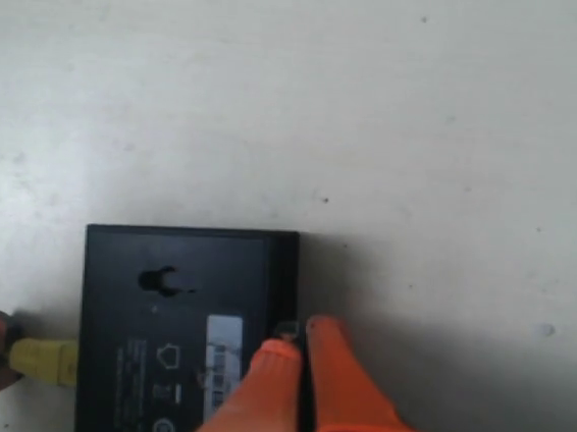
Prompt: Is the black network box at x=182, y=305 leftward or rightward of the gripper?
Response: Left.

